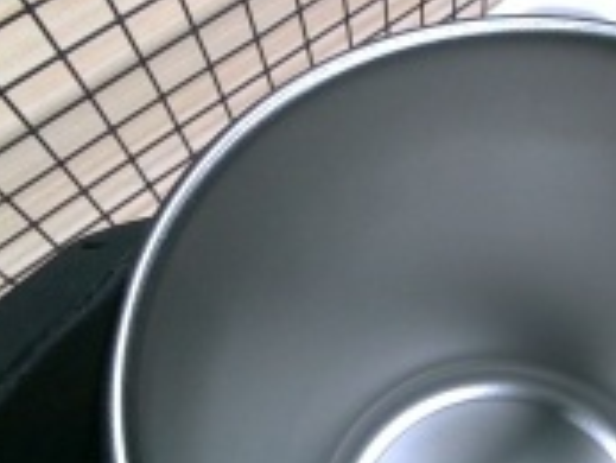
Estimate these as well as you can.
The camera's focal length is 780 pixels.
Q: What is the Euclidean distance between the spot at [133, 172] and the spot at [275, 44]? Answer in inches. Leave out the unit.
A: 2.5
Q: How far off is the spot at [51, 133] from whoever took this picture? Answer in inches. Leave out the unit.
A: 10.5
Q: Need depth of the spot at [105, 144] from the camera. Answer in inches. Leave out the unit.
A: 10.3
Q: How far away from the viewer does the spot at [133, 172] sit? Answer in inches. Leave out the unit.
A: 10.1
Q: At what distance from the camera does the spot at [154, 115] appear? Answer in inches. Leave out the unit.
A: 10.4
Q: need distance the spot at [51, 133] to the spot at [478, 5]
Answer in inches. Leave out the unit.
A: 5.8
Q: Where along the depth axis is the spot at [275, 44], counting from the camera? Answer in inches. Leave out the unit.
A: 10.6
